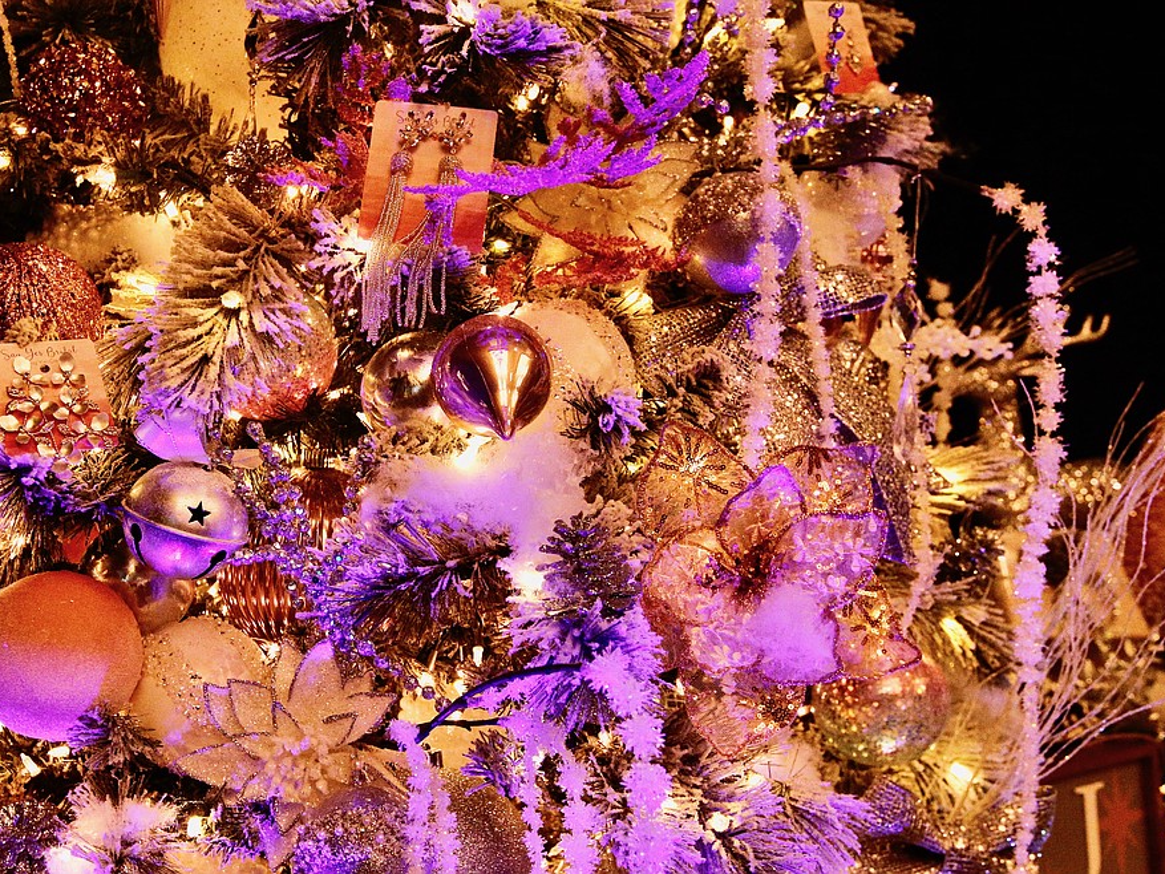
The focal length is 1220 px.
Prompt: Is the icicle pick at (1039, 502) farther from the camera than the tassel earring at (389, 225), or is it the other way around?
Response: the icicle pick

Prompt: how long the gold glitter ball ornament at (381, 832) in real life
Response: 3.7in

Prompt: In this picture, how far from the camera is the gold glitter ball ornament at (381, 832)?
Response: 19.8in

